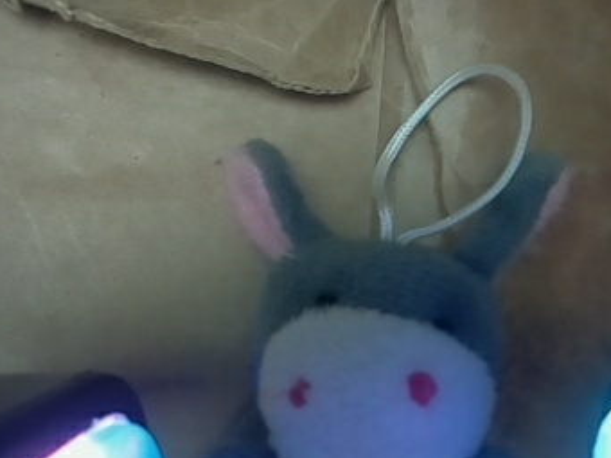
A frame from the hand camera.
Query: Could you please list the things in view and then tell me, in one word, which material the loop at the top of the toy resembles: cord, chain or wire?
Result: Cord
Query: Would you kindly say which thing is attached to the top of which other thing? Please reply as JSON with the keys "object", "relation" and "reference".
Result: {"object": "white cord loop", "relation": "on top of", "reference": "plush toy's head"}
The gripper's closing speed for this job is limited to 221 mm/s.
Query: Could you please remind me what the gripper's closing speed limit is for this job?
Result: 221 mm/s
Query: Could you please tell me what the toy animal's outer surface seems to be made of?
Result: Soft plush fabric
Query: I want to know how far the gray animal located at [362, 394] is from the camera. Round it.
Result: Roughly 7 centimetres.
